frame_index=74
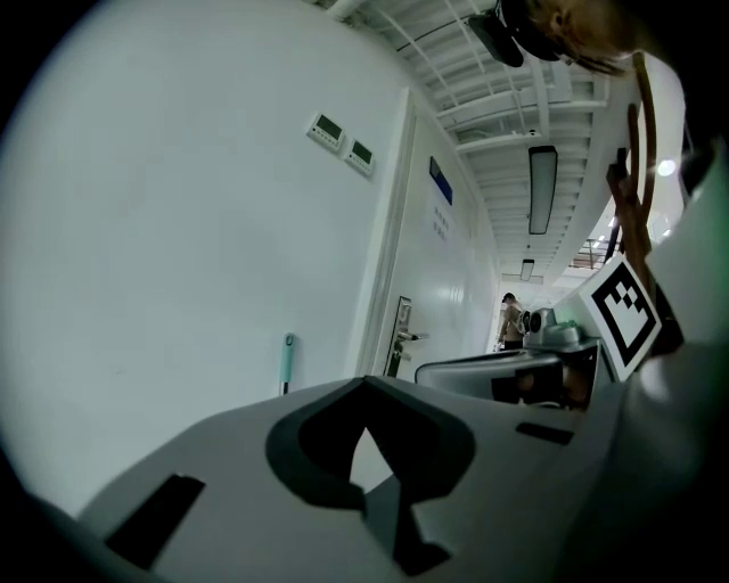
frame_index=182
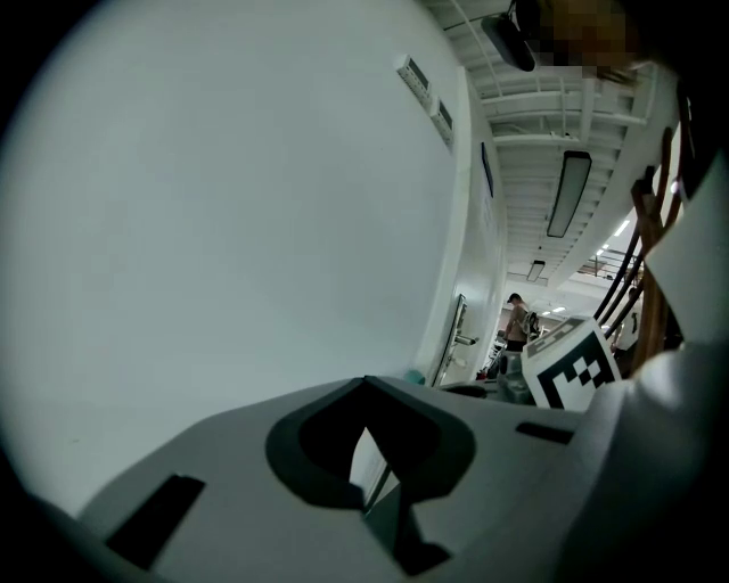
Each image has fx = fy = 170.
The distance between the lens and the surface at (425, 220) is 26.3 centimeters.
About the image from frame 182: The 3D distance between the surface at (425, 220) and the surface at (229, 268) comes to 27.3 centimeters.
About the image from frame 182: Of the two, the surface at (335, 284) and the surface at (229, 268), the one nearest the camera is the surface at (229, 268).
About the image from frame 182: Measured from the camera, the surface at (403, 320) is 26.7 centimeters away.
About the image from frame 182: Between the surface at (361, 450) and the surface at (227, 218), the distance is 37.2 centimeters.
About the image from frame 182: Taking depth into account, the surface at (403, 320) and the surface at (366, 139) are 25.0 centimeters apart.
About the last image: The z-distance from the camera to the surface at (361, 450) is 24.0 centimeters.
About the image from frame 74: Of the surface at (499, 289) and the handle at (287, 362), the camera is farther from the surface at (499, 289).
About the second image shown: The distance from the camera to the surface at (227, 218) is 9.0 centimeters.
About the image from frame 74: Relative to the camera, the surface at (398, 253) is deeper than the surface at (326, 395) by 46.4 centimeters.
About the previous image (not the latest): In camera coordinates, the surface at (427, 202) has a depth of 66.1 centimeters.
